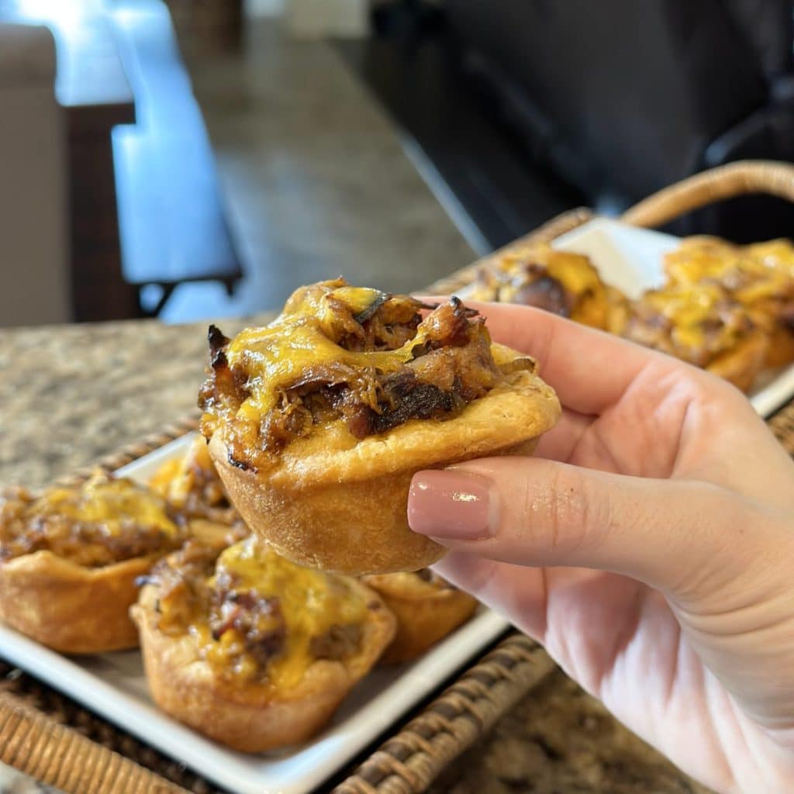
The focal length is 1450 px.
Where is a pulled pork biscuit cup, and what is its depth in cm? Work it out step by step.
Pixel: (361, 419)
Opposite edges: (215, 464), (533, 362)
Apparent size = sqrt((533 - 215)^2 + (464 - 362)^2) = 334 px
Physical size ≈ 6.2 cm
Depth = focal length * physical size / apparent size = 1450 * 6.2 / 334 = 26.9 cm
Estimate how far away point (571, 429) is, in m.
0.363
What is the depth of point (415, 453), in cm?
26.2
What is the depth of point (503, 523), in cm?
25.9
